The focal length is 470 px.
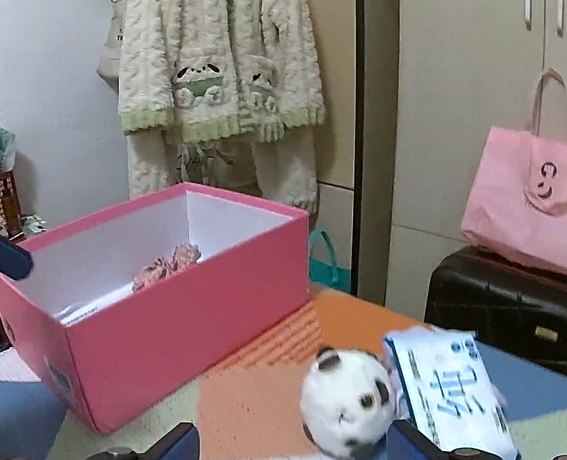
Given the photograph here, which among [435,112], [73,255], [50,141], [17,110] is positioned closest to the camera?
[73,255]

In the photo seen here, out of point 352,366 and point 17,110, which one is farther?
point 17,110

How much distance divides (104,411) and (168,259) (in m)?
0.304

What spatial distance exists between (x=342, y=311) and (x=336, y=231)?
38.71 inches

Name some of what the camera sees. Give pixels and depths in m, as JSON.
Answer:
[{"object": "patchwork-covered table", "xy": [261, 393], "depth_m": 0.392}, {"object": "pink box", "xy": [197, 323], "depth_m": 0.399}, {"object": "pink tote bag", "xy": [543, 203], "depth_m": 0.853}, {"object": "fluffy white robe", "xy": [223, 45], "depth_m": 1.103}, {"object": "black suitcase", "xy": [510, 311], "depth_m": 0.844}, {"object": "white panda plush", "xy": [348, 402], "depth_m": 0.300}]

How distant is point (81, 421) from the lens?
13.92 inches

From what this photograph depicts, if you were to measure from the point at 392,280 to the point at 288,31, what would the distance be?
74.3 centimetres

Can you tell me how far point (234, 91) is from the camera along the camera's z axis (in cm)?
114.8

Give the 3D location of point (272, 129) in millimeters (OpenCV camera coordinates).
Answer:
(-30, -276, 1270)

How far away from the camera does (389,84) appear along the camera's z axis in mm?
1358

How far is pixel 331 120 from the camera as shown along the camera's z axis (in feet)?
4.559

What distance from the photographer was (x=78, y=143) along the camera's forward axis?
5.136 ft

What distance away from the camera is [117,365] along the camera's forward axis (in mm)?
336

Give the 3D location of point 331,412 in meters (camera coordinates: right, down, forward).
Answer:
(0.033, 0.123, 0.301)

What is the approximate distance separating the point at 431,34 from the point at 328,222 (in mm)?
696

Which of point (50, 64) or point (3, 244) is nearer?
point (3, 244)

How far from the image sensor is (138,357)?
0.354 m

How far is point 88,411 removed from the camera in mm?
326
